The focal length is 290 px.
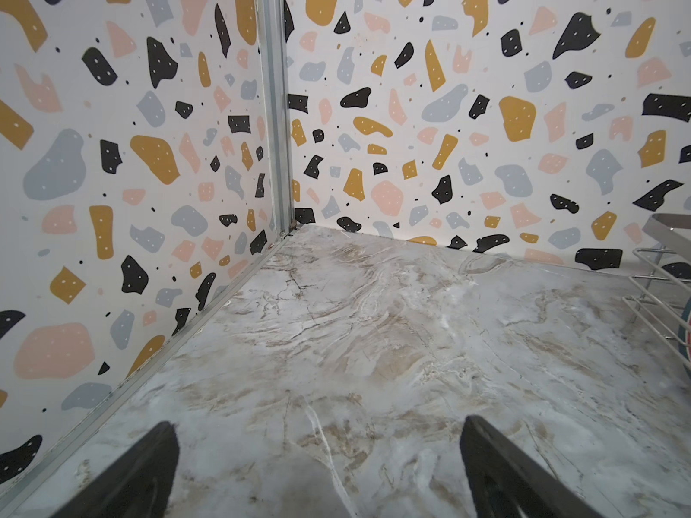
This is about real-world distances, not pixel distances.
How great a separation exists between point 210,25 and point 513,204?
496 millimetres

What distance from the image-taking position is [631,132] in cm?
42.4

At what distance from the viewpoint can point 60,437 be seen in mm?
245

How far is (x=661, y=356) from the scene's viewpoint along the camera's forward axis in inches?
12.76

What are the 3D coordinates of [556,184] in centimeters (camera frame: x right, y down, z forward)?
(31.0, -10.1, 46.8)

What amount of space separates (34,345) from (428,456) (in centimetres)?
33.6

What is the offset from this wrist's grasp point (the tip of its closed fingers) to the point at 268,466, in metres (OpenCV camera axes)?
(-0.047, 0.088, 0.111)

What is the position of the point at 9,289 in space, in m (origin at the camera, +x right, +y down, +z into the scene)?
(-0.266, 0.022, 0.203)

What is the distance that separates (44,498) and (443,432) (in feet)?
0.95

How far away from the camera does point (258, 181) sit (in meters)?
0.51

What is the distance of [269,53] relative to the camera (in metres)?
0.46

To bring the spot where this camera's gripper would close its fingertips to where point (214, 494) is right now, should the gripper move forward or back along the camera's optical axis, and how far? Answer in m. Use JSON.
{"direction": "forward", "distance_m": 0.094}

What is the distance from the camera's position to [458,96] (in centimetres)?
45.2

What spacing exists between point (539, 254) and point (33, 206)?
2.123 feet

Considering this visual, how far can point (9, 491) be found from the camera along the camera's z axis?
21.0cm

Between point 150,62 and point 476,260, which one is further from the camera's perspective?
point 476,260

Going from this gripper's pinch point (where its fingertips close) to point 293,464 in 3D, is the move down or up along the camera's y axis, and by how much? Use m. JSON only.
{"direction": "down", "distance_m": 0.087}

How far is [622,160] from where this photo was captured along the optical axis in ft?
1.44

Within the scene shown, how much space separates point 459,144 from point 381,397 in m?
0.39

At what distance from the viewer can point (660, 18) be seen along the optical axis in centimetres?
37.8

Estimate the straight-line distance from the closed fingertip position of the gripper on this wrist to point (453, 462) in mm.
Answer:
175

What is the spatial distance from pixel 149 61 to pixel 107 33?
0.04m

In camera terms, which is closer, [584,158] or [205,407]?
[205,407]

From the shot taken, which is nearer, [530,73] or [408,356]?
[408,356]

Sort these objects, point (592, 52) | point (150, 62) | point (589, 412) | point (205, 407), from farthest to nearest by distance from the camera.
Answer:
1. point (592, 52)
2. point (150, 62)
3. point (589, 412)
4. point (205, 407)

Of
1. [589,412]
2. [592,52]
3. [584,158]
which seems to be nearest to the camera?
[589,412]

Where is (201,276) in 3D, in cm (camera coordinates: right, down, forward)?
(-21.2, 2.4, 40.6)
